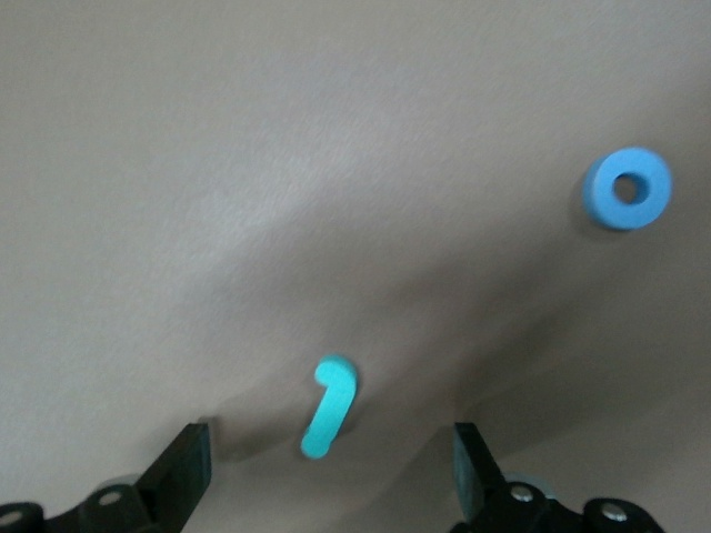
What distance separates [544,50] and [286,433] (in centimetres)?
15.5

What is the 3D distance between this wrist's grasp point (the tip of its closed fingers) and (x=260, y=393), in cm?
3.5

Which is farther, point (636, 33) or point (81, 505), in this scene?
point (636, 33)

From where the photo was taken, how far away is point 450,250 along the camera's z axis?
0.144 meters

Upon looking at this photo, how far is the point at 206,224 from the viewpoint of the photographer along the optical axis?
0.475ft

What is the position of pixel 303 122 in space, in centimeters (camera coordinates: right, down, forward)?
(-1.8, -4.9, 14.2)

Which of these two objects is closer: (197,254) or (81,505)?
(81,505)

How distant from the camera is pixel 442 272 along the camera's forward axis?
14.5 cm

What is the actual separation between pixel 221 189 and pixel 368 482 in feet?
0.372

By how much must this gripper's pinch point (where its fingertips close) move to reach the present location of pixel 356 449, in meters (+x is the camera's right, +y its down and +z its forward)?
(0.009, 0.000, -0.014)

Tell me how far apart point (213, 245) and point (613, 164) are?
133mm

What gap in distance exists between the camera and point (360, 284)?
0.477ft

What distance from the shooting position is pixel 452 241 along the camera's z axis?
14.4cm

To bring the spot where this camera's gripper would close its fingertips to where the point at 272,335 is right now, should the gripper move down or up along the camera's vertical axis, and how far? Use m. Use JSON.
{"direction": "up", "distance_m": 0.040}

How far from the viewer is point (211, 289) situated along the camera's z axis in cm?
14.6

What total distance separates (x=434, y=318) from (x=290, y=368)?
0.172 feet

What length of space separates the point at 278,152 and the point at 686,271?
0.142m

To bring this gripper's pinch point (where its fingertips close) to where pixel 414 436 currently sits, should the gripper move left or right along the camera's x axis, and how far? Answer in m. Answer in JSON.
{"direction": "right", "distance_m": 0.030}

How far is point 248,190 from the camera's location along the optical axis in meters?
0.144

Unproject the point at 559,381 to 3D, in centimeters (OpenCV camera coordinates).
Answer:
(6.9, 3.8, 14.7)

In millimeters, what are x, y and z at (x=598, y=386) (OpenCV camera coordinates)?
(82, 40, 147)

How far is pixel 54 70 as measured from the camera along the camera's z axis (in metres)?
0.141

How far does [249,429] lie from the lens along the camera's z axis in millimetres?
150

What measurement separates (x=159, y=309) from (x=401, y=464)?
3.93 inches
